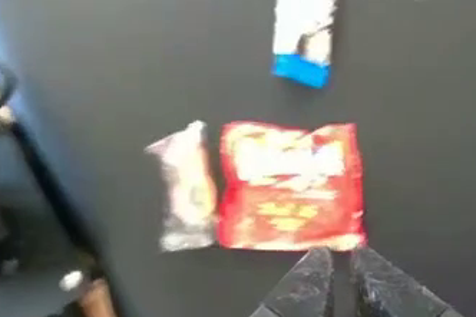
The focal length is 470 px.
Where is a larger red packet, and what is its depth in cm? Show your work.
Position in the image: (291, 208)
Opposite edges: (227, 185), (362, 187)
Span in pixels = sqrt((362 - 227)**2 + (187 - 185)**2) = 135 px
True span ~ 8.0 cm
Depth = focal length * true span / span in pixels = 470 * 8.0 / 135 = 27.9 cm
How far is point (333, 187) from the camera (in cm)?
27.1
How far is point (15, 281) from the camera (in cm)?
27.1
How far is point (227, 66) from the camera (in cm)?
28.3
